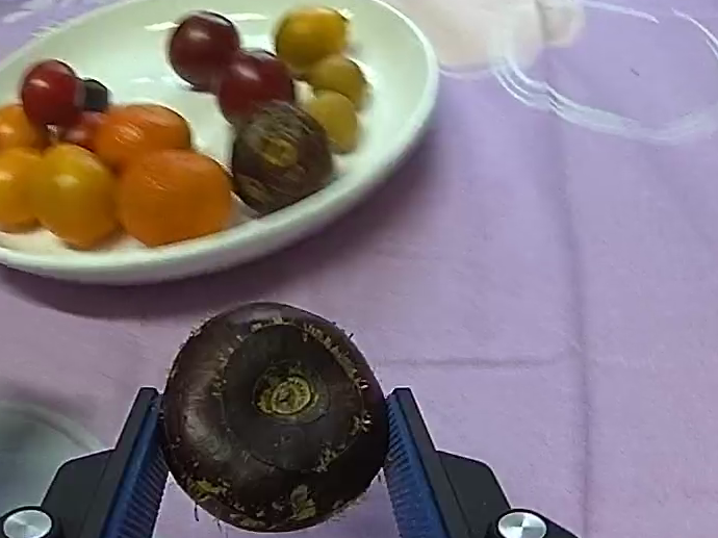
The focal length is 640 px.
Which has more distance from the camera: the dark fruit near 276,425 or the white plate?
a. the white plate
b. the dark fruit

a. the white plate

Depth of the orange near 172,195 from the viewer?
a. 119 mm
b. 62 mm
c. 230 mm

c. 230 mm

gripper aperture needed for the dark fruit near 276,425?
a. 15 mm
b. 9 mm
c. 40 mm
d. 25 mm

c. 40 mm

Distance of the orange near 172,195 relative to the dark fruit near 276,425?
a. 137 mm
b. 13 mm
c. 62 mm
d. 28 mm

a. 137 mm

